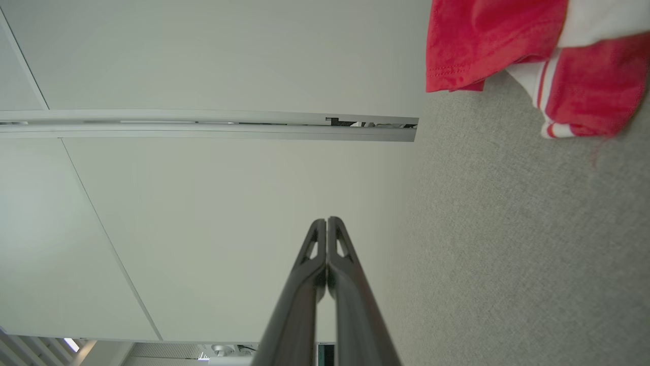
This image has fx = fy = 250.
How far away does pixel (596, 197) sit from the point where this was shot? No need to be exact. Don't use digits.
Twelve centimetres
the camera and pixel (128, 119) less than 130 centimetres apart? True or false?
True
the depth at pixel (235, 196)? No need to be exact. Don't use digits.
Sixty-nine centimetres
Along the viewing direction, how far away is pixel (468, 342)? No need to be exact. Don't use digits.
Twenty-two centimetres
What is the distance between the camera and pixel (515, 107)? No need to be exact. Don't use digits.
Eighteen centimetres
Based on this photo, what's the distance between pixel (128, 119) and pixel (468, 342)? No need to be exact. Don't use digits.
Seventy-six centimetres
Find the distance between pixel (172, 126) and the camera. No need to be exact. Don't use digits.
Sixty centimetres
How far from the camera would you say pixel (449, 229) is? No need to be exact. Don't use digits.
Twenty-six centimetres
